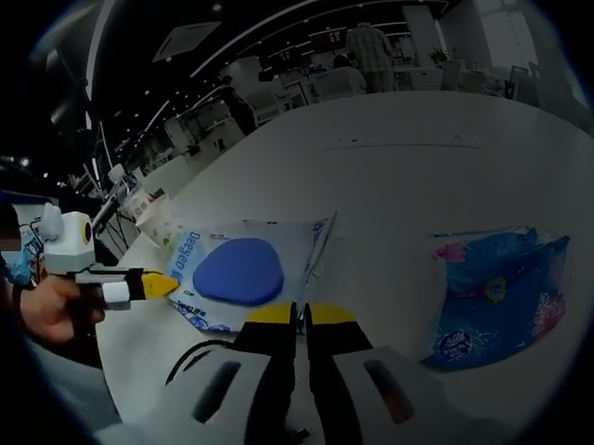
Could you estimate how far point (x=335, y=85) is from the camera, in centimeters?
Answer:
Approx. 191.8 centimeters
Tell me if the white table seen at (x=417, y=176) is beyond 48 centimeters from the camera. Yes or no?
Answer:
No
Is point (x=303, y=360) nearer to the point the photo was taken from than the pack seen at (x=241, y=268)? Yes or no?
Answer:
Yes
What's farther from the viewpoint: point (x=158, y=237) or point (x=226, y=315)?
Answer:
Point (x=158, y=237)
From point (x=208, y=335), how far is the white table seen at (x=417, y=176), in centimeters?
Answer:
Approx. 27.7 centimeters
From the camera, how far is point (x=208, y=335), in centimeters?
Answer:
Approx. 14.0 centimeters
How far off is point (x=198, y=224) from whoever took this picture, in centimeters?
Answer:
Approx. 30.3 centimeters
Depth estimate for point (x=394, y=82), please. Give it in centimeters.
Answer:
Approx. 171.3 centimeters
